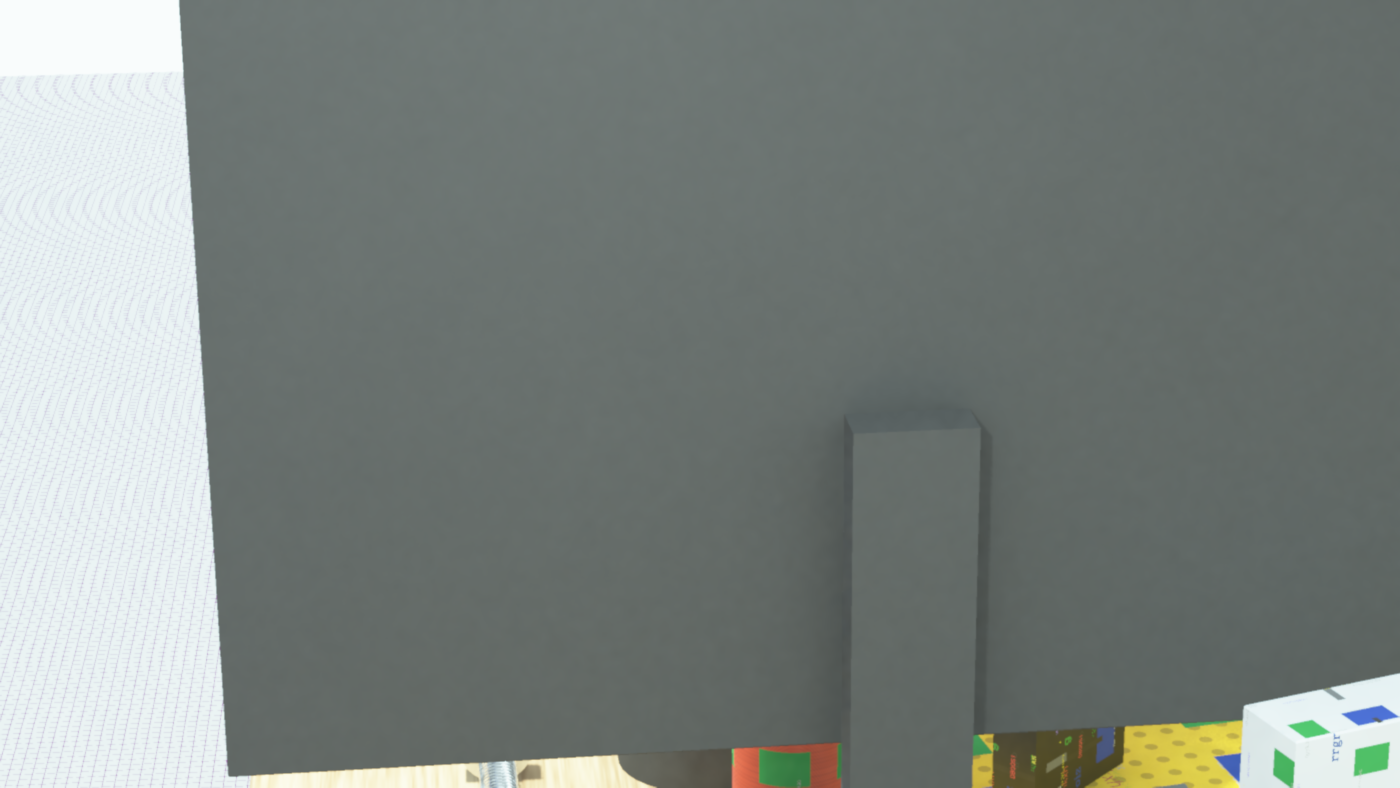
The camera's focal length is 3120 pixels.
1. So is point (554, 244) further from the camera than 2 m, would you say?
No.
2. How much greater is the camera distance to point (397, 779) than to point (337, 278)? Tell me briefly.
0.34 m behind.
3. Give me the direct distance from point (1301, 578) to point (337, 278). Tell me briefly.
Best guess: 0.45 m.
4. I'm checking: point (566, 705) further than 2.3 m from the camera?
No.
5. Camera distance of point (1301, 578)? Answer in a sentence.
I'd estimate 1.40 m.
